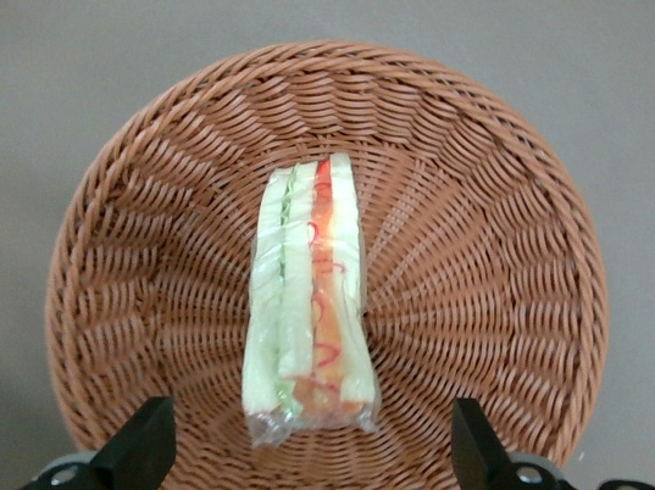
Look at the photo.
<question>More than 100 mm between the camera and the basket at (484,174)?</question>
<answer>yep</answer>
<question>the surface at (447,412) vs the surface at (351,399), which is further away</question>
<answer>the surface at (447,412)</answer>
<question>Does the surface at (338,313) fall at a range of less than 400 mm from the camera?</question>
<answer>yep</answer>
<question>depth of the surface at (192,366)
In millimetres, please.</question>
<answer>~294 mm</answer>
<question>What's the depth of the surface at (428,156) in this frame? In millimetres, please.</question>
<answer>~276 mm</answer>
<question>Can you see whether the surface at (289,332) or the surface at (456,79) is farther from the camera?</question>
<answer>the surface at (456,79)</answer>
